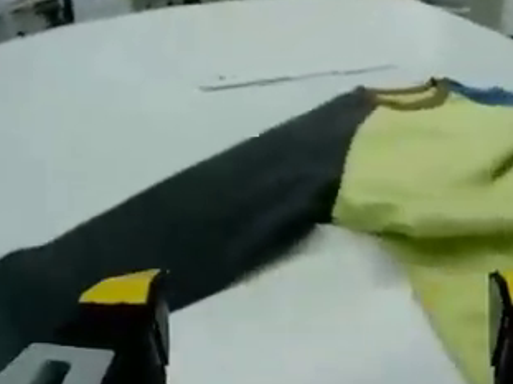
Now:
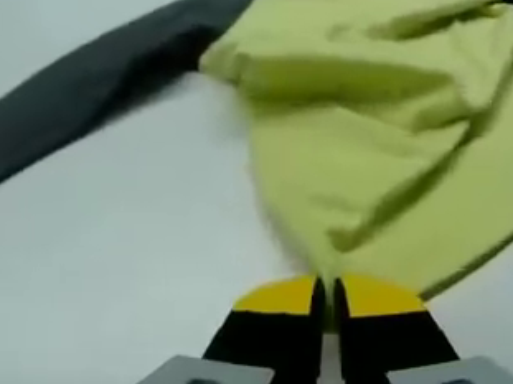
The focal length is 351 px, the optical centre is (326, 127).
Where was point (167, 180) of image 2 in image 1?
[327, 344]
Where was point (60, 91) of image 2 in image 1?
[166, 234]
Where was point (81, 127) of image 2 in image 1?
[211, 285]
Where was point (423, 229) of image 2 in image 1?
out of view
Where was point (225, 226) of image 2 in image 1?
[393, 381]
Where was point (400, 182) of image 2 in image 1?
out of view
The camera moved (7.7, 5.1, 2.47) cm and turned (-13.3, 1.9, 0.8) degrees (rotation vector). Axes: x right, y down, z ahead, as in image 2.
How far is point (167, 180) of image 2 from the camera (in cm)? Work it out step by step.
Same point in image 1: (327, 344)
Lens distortion: too large to triangulate
Estimated depth ≈ 16.4 cm
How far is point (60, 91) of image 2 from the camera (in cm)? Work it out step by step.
Same point in image 1: (166, 234)
Lens distortion: too large to triangulate
Estimated depth ≈ 20.2 cm
